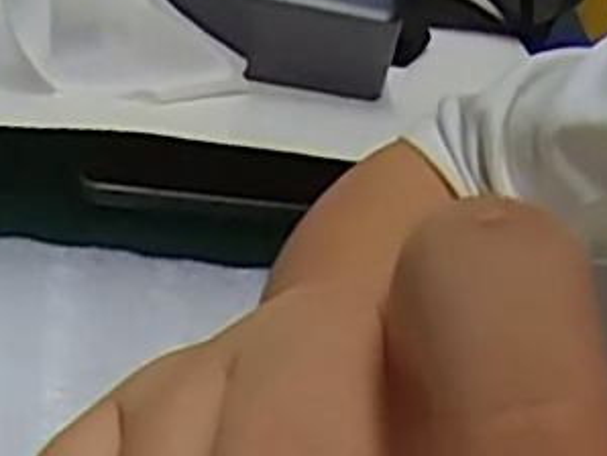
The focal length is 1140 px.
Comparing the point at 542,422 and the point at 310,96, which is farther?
the point at 310,96

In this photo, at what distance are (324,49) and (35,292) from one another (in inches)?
8.28

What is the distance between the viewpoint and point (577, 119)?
1.029ft

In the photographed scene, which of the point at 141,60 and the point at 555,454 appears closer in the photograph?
the point at 555,454

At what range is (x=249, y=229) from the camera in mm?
477

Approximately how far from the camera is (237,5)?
53.6cm

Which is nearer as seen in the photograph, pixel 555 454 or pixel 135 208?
pixel 555 454

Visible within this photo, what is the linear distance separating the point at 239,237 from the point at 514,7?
0.942 ft

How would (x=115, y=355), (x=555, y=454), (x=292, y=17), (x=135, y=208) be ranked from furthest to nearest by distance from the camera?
(x=292, y=17) > (x=135, y=208) > (x=115, y=355) > (x=555, y=454)

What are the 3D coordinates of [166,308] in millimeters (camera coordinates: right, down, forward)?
(-51, 30, 420)

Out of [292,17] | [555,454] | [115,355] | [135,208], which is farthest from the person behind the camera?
[292,17]

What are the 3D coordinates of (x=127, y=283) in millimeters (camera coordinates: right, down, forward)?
(-65, 21, 420)

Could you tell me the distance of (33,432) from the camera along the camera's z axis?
0.364 meters

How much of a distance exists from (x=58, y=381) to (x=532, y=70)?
187mm

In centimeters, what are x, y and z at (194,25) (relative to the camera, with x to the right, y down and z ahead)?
(-5.2, -9.6, 53.3)

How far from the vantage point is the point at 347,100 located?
0.561 metres

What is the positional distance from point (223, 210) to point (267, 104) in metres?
0.083

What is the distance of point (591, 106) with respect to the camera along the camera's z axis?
0.314 m

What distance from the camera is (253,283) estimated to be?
1.435 feet

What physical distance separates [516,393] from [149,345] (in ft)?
1.015

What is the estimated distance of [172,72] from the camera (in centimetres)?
49.9

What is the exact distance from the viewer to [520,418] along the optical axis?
4.28 inches

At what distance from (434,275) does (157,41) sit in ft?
1.333
